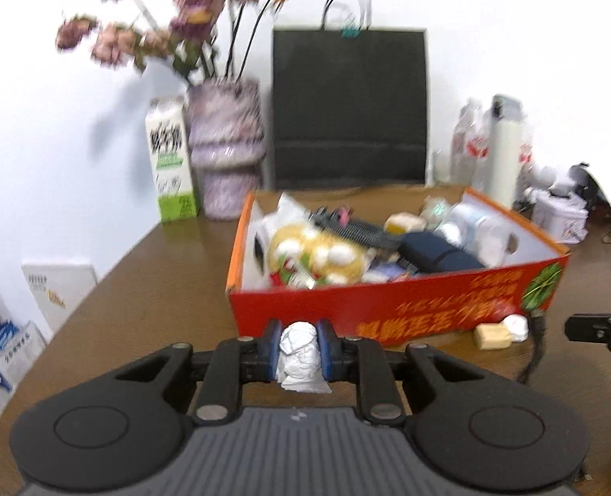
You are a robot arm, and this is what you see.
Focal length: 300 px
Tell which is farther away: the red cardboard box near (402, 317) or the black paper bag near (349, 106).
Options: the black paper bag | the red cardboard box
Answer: the black paper bag
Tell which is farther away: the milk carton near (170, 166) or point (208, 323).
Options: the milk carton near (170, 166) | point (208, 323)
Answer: the milk carton near (170, 166)
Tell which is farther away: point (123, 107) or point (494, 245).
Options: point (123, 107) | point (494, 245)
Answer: point (123, 107)
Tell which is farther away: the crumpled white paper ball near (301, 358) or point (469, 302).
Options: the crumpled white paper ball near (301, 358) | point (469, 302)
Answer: point (469, 302)
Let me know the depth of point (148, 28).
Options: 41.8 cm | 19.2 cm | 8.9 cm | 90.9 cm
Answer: 41.8 cm
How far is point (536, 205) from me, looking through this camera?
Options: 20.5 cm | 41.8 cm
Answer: 41.8 cm
